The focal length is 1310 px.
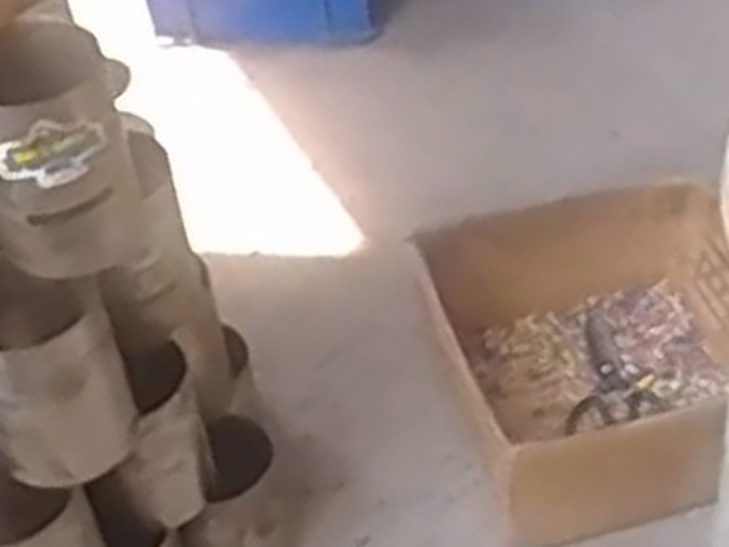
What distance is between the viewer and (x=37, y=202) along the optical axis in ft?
2.666

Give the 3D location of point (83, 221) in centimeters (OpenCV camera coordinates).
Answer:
(-16.7, -3.1, 83.8)

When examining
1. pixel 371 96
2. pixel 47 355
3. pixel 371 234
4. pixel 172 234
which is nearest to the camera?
pixel 47 355

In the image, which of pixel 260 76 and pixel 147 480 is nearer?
pixel 147 480

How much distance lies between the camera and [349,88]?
5.291ft

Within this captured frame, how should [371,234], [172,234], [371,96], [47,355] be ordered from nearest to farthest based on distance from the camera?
1. [47,355]
2. [172,234]
3. [371,234]
4. [371,96]

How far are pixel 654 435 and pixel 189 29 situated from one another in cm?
86.2

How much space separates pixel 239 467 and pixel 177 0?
78.8 cm

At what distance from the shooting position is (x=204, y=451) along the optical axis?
3.301 feet

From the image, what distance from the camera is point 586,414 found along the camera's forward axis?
1219mm

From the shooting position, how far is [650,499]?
1125mm

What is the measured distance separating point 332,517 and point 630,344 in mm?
335

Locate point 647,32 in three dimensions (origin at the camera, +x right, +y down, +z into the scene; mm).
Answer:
(373, -320, 1721)

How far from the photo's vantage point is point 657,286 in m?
1.305

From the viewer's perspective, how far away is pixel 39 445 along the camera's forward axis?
0.874 meters

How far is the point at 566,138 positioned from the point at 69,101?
3.151 feet

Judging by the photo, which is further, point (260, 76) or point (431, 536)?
point (260, 76)

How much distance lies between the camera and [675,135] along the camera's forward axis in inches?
66.93

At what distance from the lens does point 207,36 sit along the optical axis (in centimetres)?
168.0

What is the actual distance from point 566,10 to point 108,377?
0.975 meters

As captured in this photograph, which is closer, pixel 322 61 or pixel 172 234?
pixel 172 234

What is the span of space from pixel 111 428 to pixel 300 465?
1.205 feet

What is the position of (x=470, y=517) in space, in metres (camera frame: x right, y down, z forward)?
(0.094, 0.219, 1.170)
